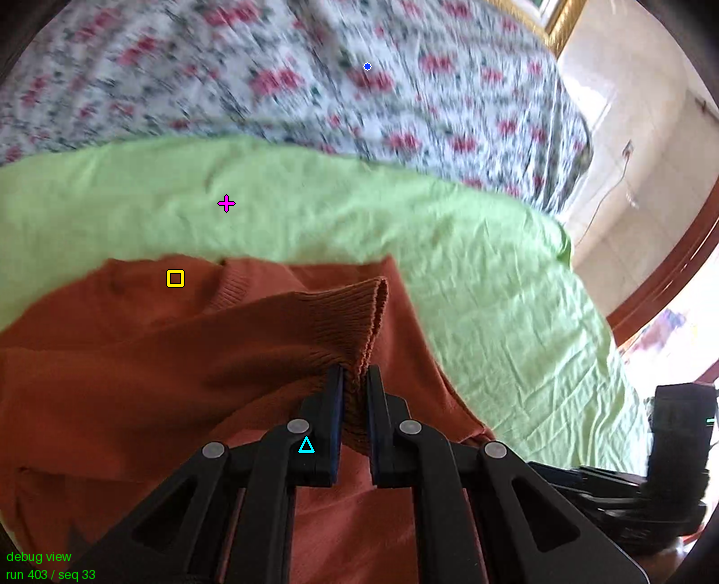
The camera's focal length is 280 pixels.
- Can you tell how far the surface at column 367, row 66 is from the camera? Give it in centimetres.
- 19.8 cm.
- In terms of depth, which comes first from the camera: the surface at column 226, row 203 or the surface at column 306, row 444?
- The surface at column 306, row 444.
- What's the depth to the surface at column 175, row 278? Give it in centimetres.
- 21.8 cm.
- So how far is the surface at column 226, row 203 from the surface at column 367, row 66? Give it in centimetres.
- 20.6 cm.
